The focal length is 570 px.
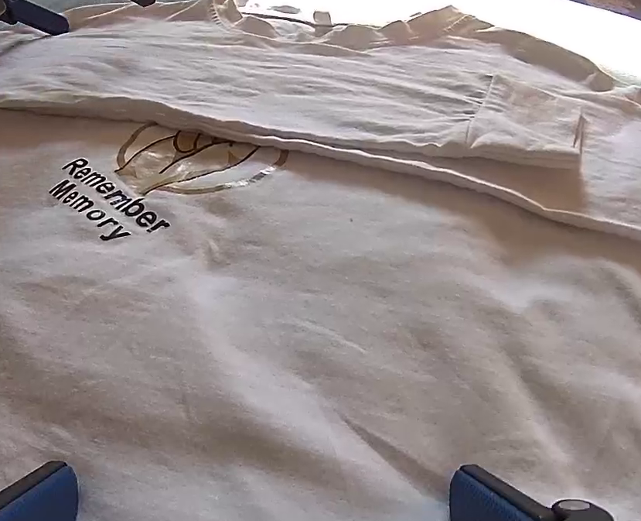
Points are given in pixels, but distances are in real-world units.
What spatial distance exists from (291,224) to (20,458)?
0.416 feet

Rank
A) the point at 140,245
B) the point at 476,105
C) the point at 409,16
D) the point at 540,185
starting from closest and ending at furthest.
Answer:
the point at 140,245
the point at 540,185
the point at 476,105
the point at 409,16

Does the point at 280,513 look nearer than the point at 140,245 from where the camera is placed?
Yes

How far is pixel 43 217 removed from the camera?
0.722ft

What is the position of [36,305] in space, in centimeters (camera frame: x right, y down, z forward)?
(-9.7, 1.4, 18.1)

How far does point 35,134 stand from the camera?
27.4 cm

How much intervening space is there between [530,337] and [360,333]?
0.057m

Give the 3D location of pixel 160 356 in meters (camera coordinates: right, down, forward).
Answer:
(-0.049, 0.029, 0.169)

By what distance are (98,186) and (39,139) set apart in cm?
6.8

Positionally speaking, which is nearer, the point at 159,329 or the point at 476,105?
the point at 159,329

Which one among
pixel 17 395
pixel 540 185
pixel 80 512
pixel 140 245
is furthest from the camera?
pixel 540 185

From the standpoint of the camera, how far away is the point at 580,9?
0.483 m

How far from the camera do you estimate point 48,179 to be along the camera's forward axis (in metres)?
0.242

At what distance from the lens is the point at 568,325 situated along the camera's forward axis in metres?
0.186

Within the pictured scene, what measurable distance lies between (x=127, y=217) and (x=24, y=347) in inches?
2.76

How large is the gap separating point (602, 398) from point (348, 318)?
0.286 feet

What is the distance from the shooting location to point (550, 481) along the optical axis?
14.3 centimetres

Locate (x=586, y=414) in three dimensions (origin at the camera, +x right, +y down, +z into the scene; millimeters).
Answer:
(83, 45, 160)

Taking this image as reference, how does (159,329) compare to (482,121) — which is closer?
(159,329)

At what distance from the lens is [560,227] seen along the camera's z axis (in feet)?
0.731

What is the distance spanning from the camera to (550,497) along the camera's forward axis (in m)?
0.139

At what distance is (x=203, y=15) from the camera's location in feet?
1.351

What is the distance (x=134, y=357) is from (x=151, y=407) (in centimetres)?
1.9
